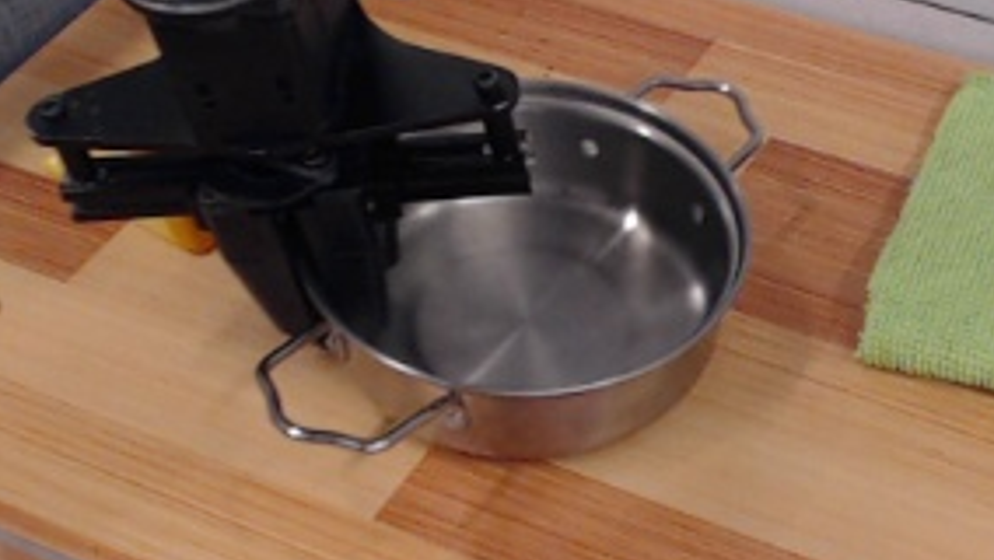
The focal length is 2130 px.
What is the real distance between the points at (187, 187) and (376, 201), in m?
0.040
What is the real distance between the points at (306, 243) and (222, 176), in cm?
4.4
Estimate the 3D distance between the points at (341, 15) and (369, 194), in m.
0.040
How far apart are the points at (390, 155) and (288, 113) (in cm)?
3.1
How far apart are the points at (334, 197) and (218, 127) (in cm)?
2.8
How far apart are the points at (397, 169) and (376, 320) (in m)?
0.043
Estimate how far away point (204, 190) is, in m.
0.451
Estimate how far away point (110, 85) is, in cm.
45.2
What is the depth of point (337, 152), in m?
0.450
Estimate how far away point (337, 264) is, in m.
0.465
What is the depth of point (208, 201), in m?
0.450
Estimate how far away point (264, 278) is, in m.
0.469
